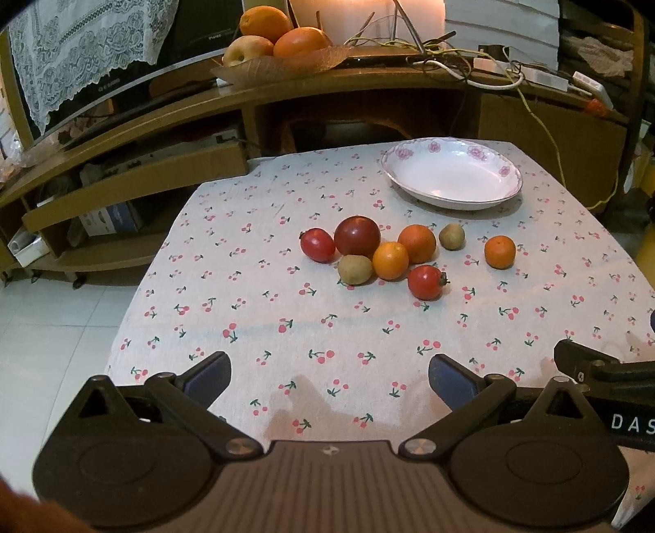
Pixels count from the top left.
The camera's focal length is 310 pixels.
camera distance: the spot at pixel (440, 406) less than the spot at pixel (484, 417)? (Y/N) N.
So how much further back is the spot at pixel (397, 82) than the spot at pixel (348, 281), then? 5.4 in.
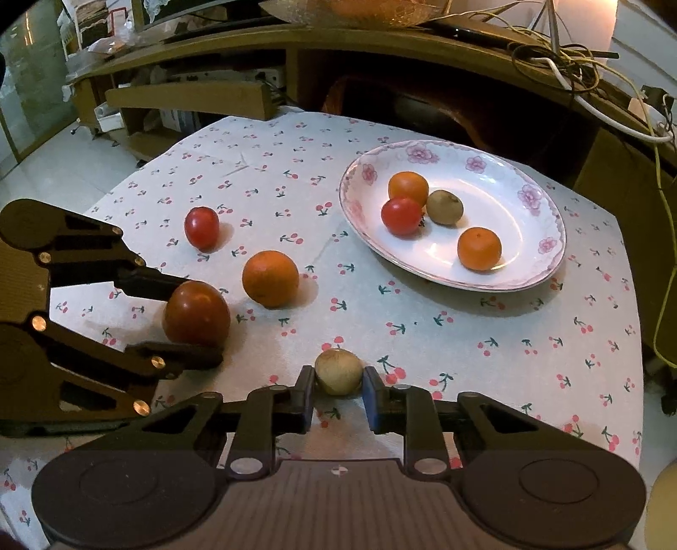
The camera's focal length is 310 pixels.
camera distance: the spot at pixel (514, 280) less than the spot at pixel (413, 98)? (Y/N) Y.
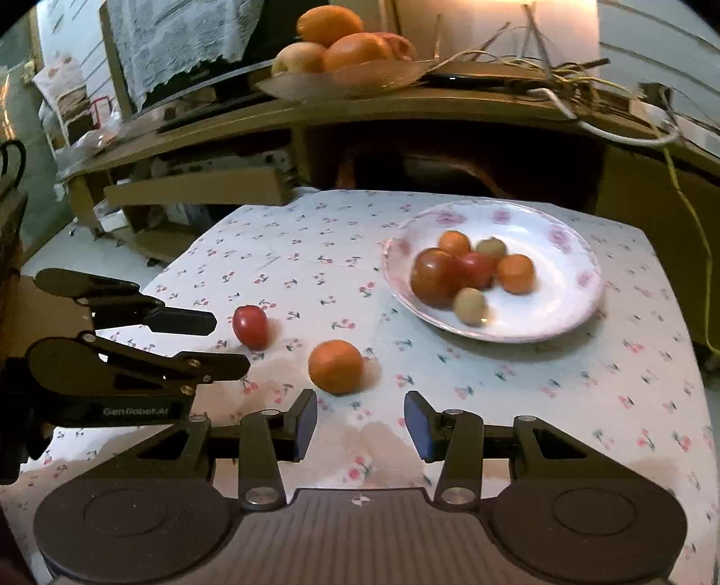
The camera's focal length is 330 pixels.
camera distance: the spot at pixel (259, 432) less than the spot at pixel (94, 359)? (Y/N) Y.
